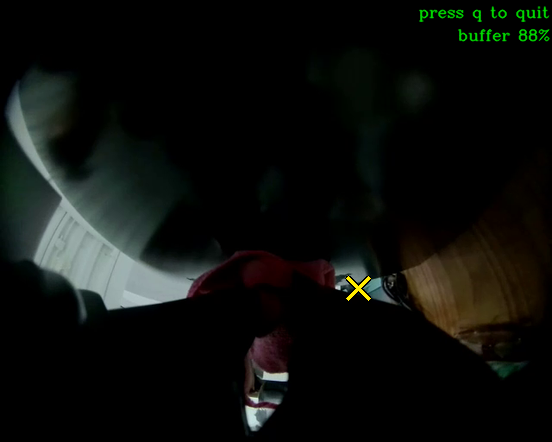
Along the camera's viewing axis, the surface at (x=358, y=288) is 93 cm out.
